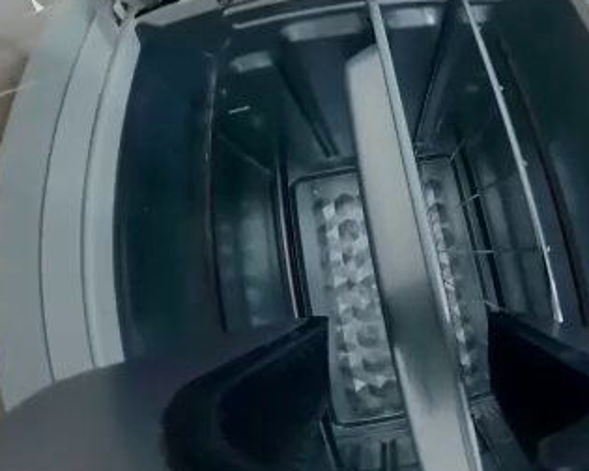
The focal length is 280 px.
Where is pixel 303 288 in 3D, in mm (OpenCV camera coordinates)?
(9, 58, 323)

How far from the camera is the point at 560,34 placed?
7.0cm

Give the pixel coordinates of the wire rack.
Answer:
(509, 171)

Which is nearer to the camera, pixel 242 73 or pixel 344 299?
pixel 242 73

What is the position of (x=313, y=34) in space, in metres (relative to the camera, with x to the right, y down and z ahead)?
(0.002, -0.100, 0.124)

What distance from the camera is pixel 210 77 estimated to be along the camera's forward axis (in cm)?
15.5

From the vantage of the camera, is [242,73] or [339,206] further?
[339,206]

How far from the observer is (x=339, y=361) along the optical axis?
0.319 m

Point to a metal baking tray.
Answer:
(395, 266)

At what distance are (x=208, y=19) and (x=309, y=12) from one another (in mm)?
48

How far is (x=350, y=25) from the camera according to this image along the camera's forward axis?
0.380 ft

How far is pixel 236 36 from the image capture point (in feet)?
0.416

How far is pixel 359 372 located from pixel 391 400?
47 millimetres

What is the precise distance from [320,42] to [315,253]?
233 mm

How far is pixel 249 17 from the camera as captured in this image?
0.115m

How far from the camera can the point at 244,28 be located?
0.399 feet

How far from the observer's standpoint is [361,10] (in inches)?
4.17

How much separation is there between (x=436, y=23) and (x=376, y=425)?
36.9 cm
